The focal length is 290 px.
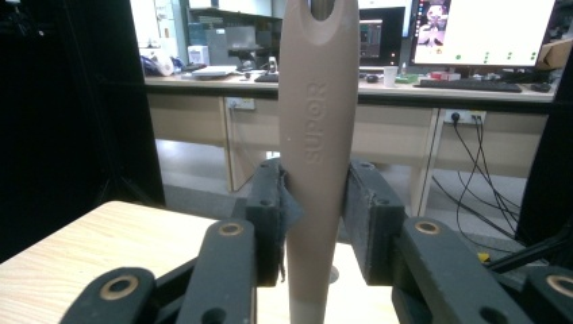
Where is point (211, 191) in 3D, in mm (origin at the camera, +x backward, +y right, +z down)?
(-2213, -561, 221)

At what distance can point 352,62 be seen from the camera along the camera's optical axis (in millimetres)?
84

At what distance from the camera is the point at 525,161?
4.798ft

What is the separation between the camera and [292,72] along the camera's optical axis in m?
0.085

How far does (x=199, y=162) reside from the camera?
2.687 meters

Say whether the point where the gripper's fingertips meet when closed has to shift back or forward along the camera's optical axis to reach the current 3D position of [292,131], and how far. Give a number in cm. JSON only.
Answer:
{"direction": "back", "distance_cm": 2.2}

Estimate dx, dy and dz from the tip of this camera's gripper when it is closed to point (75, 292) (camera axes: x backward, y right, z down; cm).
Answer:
(-34.9, -34.3, 20.1)

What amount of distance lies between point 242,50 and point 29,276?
3.163m

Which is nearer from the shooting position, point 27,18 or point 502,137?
point 27,18

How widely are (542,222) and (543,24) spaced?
0.998 m

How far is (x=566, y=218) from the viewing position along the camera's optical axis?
112.6 cm

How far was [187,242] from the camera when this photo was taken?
0.571 m

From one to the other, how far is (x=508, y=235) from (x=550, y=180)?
0.619 m

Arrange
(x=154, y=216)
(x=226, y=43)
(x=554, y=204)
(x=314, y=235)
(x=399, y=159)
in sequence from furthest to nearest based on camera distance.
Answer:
1. (x=226, y=43)
2. (x=399, y=159)
3. (x=554, y=204)
4. (x=154, y=216)
5. (x=314, y=235)

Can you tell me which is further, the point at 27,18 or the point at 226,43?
the point at 226,43

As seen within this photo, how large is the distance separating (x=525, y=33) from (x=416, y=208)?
1080 millimetres

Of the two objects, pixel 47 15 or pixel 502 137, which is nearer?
pixel 47 15

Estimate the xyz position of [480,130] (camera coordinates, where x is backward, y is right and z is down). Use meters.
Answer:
(-1.461, 0.973, -0.158)

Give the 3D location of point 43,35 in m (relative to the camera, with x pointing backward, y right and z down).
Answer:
(-1.251, -1.038, -0.541)

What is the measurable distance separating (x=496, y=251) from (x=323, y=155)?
1.831 metres

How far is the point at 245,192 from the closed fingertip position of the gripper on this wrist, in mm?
2098

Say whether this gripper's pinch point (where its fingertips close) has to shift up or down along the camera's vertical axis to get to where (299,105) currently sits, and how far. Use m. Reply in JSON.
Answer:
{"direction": "up", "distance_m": 0.023}

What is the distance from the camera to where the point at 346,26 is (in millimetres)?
80

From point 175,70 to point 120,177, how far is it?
3.510 ft

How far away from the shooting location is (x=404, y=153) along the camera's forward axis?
1.643 meters

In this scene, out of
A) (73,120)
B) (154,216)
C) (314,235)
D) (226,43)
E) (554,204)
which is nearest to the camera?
(314,235)

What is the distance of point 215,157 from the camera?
9.129ft
